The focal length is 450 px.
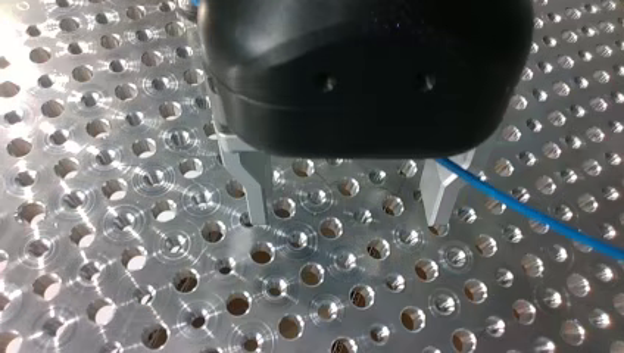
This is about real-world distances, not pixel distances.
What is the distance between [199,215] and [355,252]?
0.061 meters

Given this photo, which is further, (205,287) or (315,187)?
(315,187)

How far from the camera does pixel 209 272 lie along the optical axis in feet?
0.527

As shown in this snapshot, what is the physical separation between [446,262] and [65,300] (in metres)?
0.138

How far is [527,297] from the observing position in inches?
6.88

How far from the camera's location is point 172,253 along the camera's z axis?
162 millimetres

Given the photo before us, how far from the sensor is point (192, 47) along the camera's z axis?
20.3cm

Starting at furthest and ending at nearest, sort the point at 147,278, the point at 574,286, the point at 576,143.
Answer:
1. the point at 576,143
2. the point at 574,286
3. the point at 147,278

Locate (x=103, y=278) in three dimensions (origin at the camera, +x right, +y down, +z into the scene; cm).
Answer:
(-7.4, 3.0, 15.5)

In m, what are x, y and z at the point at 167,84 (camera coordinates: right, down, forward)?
(-0.065, -0.046, 0.193)

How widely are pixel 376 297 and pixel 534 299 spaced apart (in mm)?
64

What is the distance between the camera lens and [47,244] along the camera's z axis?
0.515 ft

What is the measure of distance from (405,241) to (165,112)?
114 mm

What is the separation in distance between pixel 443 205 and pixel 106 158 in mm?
129

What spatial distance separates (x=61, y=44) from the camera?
0.193 meters

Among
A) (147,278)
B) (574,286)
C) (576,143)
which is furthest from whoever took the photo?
(576,143)

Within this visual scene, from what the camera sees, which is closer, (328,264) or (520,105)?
(328,264)

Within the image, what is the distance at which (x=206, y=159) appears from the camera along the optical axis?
0.180m

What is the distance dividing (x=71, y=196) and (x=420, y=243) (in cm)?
13.4

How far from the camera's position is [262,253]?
0.555ft

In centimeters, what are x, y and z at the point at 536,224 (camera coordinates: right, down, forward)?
(9.3, 1.4, 19.0)

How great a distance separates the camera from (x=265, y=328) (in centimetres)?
15.5

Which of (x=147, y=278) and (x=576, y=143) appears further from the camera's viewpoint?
(x=576, y=143)
